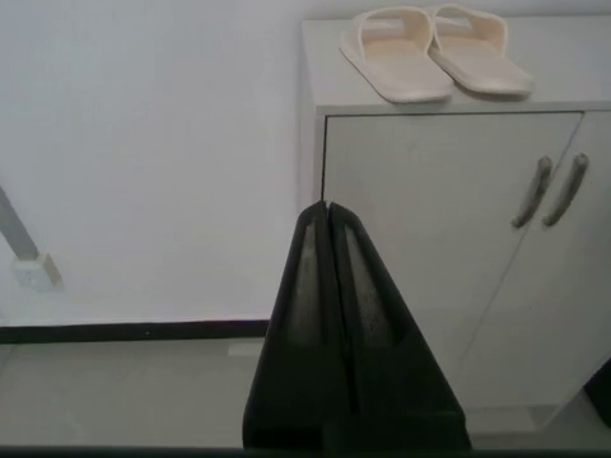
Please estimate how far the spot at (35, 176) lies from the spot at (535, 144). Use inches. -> ~31.3 inches
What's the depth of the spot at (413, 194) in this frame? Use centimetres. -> ~46.6 centimetres
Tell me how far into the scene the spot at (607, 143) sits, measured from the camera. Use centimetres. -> ~45.0 centimetres
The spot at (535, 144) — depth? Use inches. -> ~17.4 inches
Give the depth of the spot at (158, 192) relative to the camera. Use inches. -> ~31.0 inches
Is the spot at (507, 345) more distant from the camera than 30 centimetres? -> yes
